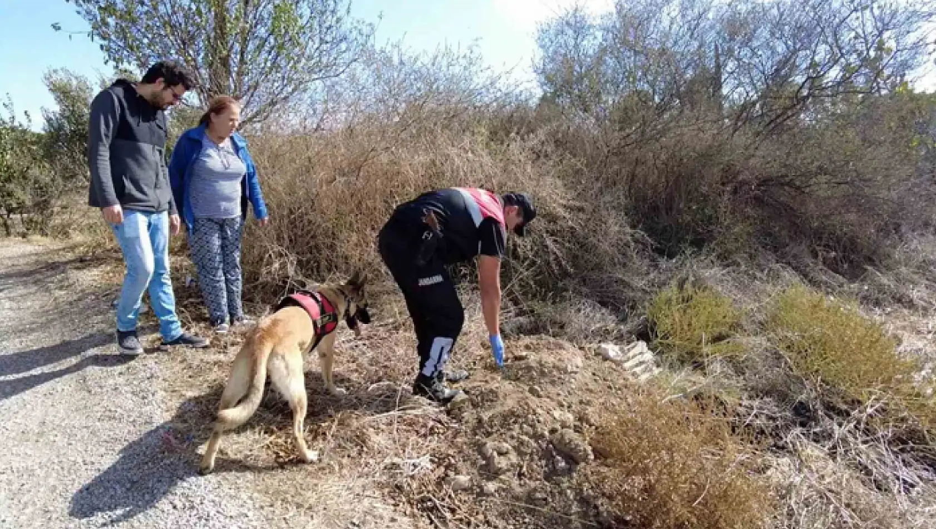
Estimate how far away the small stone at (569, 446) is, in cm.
272.1
